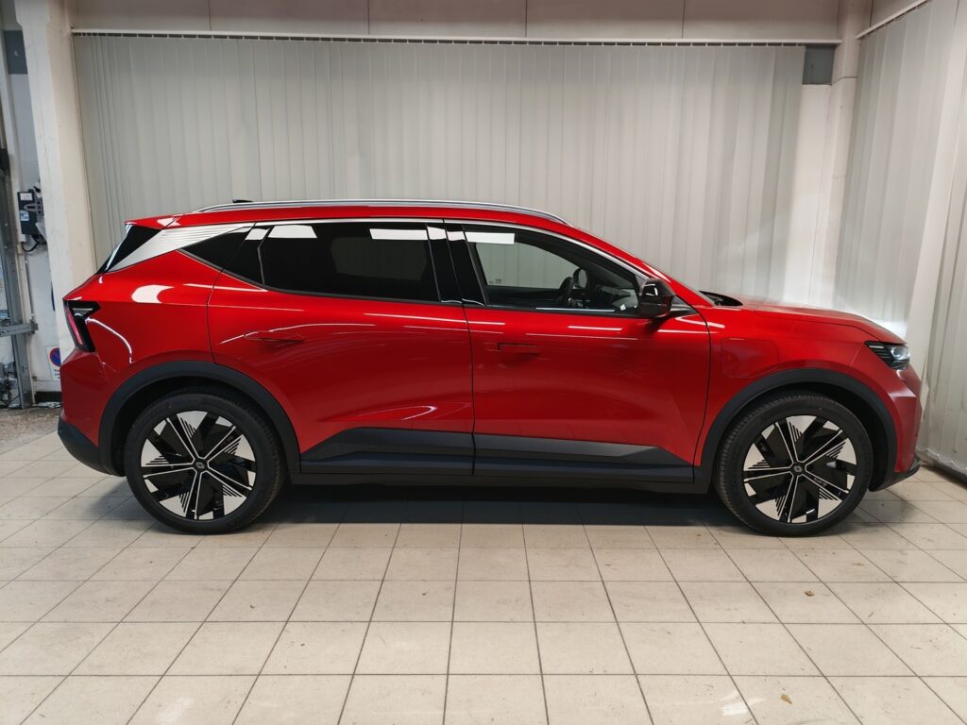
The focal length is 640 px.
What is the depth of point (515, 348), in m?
2.862
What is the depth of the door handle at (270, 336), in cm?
289.3
